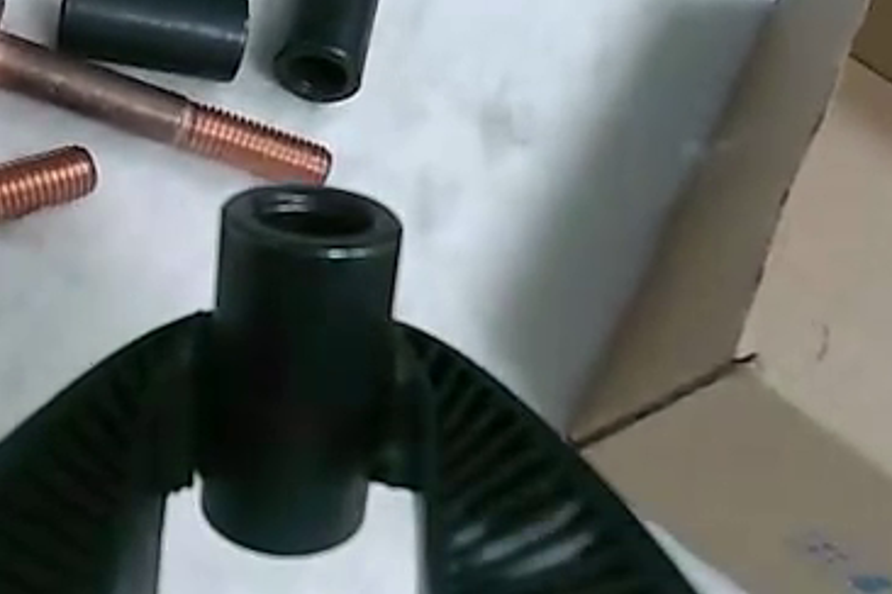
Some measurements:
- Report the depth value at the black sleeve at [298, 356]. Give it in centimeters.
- ~11.5 centimeters
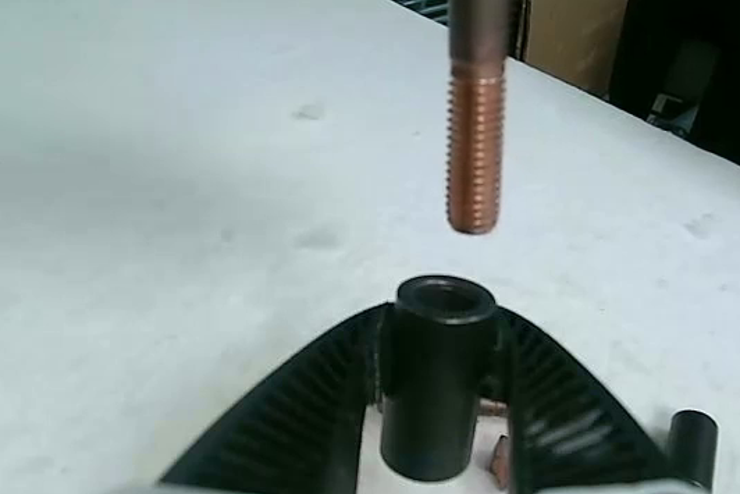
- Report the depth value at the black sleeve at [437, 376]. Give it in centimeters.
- ~12.2 centimeters
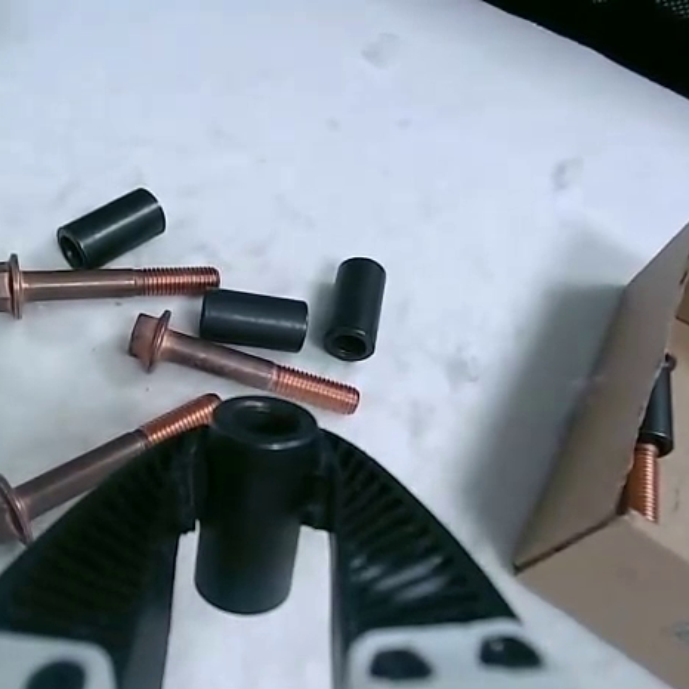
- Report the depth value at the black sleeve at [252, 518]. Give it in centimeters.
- ~12.2 centimeters
